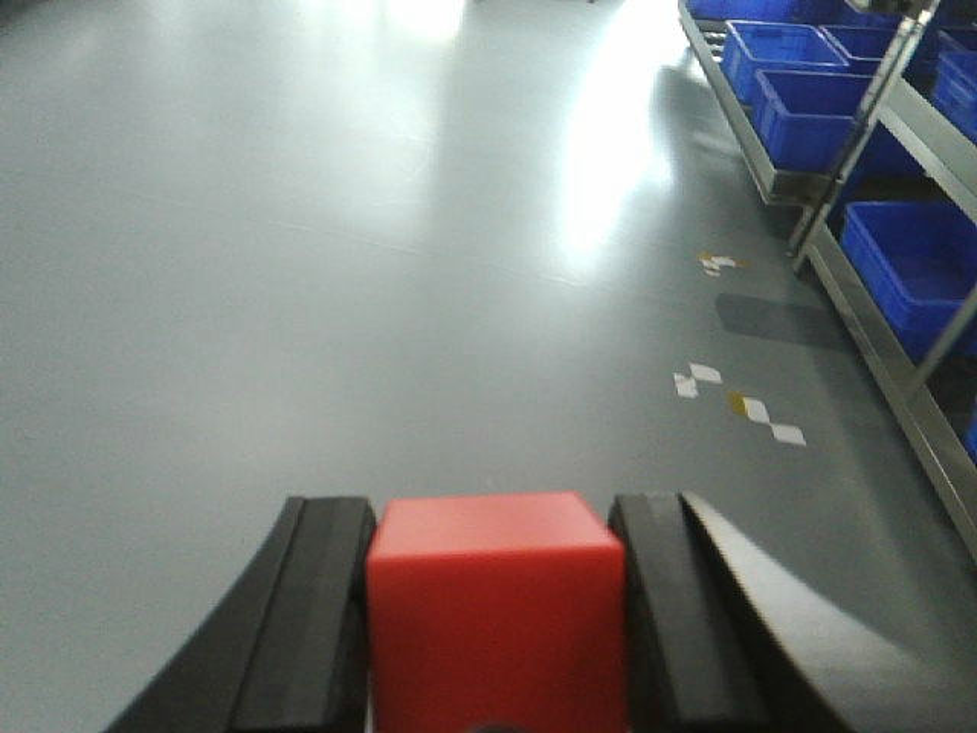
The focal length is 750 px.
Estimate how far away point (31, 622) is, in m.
1.07
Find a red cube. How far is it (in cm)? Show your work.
Pixel: (496, 591)
Edges: (369, 616), (624, 611)
Size in the image = sqrt((624 - 369)^2 + (616 - 611)^2) = 255 px
Real size: about 3.4 cm
Distance = focal length * real size / size in the image = 750 * 3.4 / 255 = 10.0 cm
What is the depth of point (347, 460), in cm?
138.4
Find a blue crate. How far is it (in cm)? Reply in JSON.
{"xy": [910, 251], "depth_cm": 195.4}
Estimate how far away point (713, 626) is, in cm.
9.0
